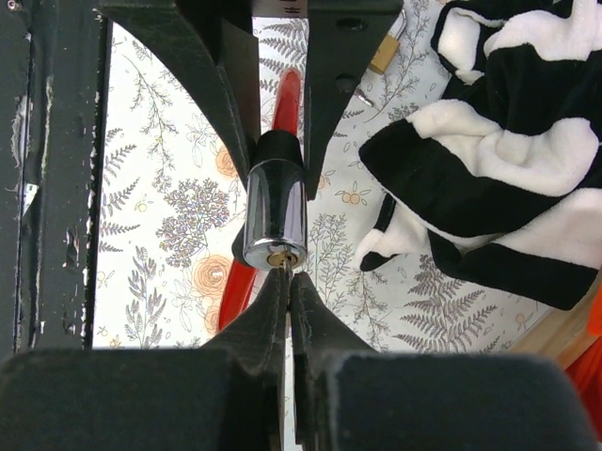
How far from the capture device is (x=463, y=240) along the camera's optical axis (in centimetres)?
31.9

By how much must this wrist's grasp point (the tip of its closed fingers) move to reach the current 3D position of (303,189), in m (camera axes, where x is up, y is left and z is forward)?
(0.035, -0.004, 0.018)

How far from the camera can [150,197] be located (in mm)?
366

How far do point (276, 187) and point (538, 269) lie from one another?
0.761ft

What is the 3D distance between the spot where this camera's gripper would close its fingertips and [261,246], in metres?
0.02

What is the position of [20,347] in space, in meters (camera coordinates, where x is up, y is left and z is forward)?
(-0.110, 0.254, 0.359)

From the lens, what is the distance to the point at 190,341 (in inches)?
14.51

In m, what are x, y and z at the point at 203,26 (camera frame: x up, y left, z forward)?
(0.054, 0.026, 0.110)

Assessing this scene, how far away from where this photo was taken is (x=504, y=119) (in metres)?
0.31

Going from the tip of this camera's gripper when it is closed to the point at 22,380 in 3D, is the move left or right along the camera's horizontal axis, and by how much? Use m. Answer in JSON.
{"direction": "left", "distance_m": 0.019}

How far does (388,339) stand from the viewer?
1.244 ft

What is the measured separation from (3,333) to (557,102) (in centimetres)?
48.9

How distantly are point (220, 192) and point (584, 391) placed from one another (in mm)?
365

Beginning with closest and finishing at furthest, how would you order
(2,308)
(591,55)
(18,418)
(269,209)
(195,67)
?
(18,418) < (195,67) < (269,209) < (591,55) < (2,308)

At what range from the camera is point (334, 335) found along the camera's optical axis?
8.7cm

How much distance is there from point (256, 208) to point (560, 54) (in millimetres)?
260

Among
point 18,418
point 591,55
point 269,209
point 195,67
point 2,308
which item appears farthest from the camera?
point 2,308

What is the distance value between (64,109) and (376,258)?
0.31 metres

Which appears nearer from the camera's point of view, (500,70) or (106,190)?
(500,70)

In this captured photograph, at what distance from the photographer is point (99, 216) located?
1.195ft

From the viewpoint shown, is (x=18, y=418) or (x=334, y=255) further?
(x=334, y=255)

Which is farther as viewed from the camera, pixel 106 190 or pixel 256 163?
pixel 106 190

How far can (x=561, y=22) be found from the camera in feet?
0.98

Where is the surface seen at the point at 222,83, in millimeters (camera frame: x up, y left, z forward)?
(46, 25, 131)

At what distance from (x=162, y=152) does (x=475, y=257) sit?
10.99 inches

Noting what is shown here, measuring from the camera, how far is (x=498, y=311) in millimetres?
385

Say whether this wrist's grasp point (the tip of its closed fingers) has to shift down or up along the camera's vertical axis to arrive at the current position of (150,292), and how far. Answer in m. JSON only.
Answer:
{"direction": "down", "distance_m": 0.041}
